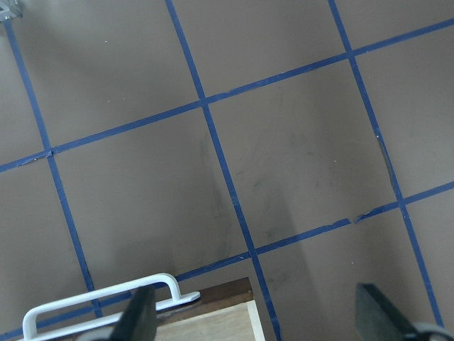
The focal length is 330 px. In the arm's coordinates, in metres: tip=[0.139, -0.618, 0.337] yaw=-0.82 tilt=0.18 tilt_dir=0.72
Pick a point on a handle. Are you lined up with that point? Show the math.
Handle: at (29, 325)
Spot straight below the gripper: (236, 228)
Gap right in the picture ≈ -0.224 m
Gap up in the picture ≈ -0.086 m
Picture right, in the arm's axes = (cos(yaw), sin(yaw)) = (cos(-0.82), sin(-0.82)) = (0.682, -0.731)
Picture up, in the arm's axes = (-sin(yaw), cos(yaw)) = (0.731, 0.682)
Move = gap right * picture right + gap up * picture up = -0.224 * (0.682, -0.731) + (-0.086) * (0.731, 0.682) = (-0.216, 0.105) m
New position = tip + move = (0.139, -0.618) + (-0.216, 0.105) = (-0.077, -0.513) m
Distance to move = sqrt((-0.216)^2 + 0.105^2) = 0.240 m
Lined up (within 0.02 m)? 0.240 >= 0.02, so no
